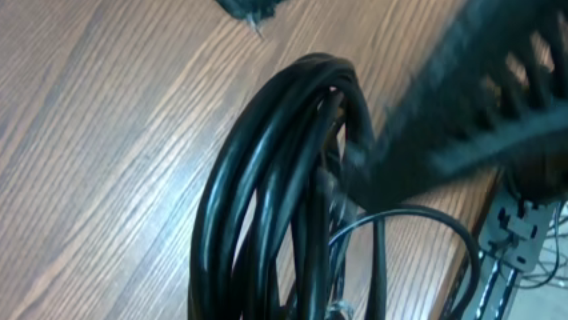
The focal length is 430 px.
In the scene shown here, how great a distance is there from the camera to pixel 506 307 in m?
0.425

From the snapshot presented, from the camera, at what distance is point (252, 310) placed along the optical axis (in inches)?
3.70

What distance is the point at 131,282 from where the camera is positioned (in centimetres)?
42.4

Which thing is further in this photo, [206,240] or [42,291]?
[42,291]

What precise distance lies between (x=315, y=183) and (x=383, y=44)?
0.468 meters

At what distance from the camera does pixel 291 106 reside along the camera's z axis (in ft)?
0.325

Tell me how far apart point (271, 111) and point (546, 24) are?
56 millimetres

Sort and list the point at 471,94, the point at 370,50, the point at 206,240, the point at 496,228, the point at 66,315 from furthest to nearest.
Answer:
the point at 370,50 → the point at 496,228 → the point at 66,315 → the point at 206,240 → the point at 471,94

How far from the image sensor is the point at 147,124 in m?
0.469

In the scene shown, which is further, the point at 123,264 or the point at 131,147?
the point at 131,147

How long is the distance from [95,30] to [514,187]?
1.582 ft

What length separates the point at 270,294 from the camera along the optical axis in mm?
95

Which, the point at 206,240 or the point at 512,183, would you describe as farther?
the point at 512,183

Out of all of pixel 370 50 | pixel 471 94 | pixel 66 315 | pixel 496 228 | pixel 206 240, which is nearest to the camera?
pixel 471 94

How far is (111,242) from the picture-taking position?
0.432 metres

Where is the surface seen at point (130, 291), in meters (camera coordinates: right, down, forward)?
(-0.147, 0.126, 0.421)

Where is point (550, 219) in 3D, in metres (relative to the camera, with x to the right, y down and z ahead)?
(0.283, 0.063, 0.437)

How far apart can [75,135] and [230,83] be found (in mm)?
167

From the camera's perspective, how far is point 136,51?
1.612 ft

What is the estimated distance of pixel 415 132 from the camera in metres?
0.074

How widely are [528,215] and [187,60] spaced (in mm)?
406

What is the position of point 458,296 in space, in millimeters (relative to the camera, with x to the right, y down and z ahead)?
(183, 144, 437)

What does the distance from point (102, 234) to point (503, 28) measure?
1.429 ft
